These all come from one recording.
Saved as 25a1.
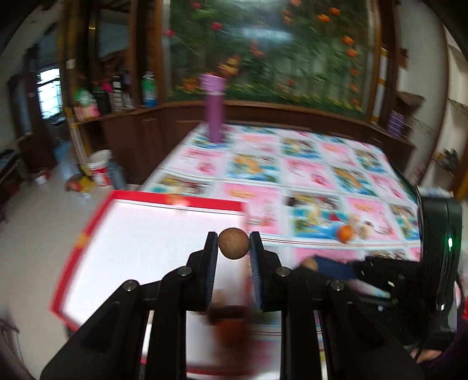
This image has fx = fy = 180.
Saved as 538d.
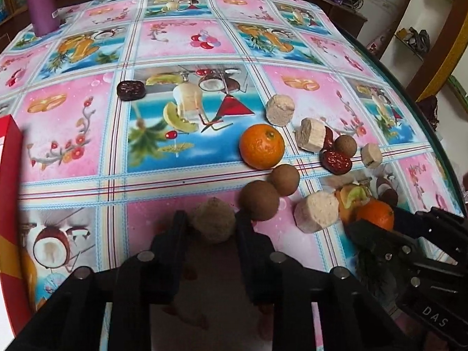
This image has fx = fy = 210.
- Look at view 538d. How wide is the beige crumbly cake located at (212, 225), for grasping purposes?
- 2.2 cm
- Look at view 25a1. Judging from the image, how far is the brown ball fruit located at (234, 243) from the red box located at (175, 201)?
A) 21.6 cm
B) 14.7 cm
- A) 21.6 cm
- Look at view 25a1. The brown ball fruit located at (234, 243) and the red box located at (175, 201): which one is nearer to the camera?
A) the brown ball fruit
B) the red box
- A) the brown ball fruit
